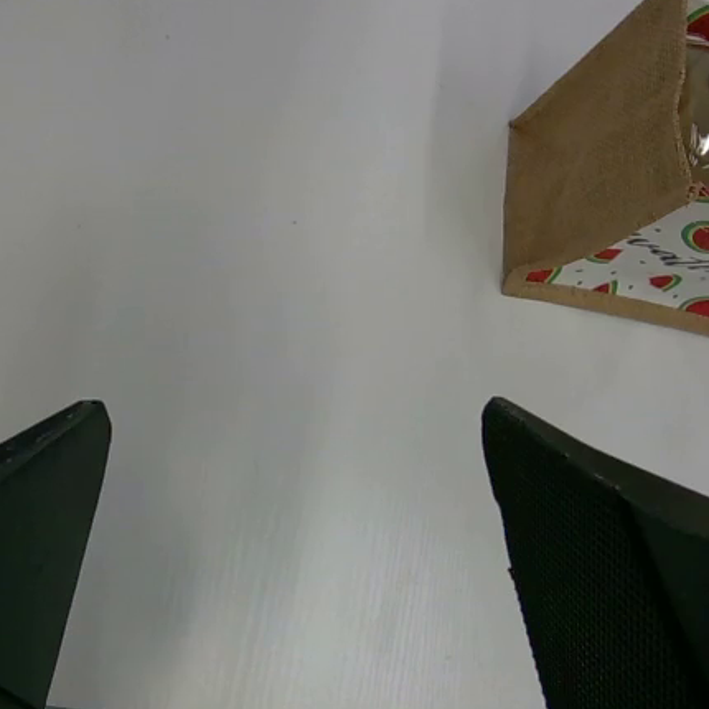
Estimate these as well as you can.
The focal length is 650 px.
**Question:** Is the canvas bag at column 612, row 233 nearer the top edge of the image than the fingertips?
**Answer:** yes

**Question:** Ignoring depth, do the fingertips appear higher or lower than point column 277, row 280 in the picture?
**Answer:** lower

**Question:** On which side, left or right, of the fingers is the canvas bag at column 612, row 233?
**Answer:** right

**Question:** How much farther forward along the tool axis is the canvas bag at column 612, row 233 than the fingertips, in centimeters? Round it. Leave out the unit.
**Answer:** 18

